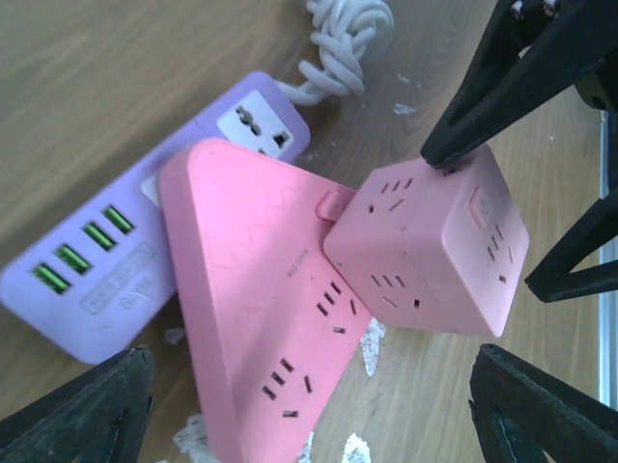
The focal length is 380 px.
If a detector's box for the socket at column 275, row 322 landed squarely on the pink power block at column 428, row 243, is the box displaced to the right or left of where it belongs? right
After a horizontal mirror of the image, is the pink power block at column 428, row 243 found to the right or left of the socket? left
